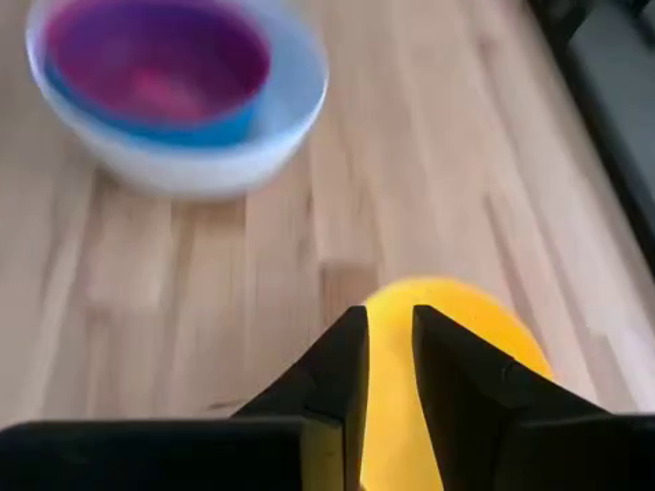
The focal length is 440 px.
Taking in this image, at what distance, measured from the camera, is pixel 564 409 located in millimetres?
57

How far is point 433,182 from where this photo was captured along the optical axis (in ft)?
1.117

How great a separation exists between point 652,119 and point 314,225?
2046 millimetres

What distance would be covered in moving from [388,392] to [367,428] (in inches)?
0.92

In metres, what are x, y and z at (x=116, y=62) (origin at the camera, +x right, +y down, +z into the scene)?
(-0.135, -0.118, 0.289)

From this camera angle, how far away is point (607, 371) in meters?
0.292

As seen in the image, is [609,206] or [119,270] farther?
[609,206]

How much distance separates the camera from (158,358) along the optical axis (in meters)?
0.229

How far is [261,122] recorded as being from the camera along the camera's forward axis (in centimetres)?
27.1

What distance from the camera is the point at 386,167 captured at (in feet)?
1.101

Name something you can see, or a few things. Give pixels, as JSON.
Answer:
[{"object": "yellow bowl", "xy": [455, 306]}]

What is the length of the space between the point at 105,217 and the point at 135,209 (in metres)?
0.017

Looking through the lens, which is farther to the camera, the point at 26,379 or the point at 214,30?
the point at 214,30

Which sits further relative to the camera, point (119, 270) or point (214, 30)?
point (214, 30)

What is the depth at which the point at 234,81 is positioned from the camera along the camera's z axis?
0.991 feet

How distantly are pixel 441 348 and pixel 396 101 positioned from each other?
13.06 inches

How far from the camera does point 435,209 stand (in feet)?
1.070

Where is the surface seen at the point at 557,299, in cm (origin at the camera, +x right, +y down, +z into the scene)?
(16.8, 3.9, 31.3)
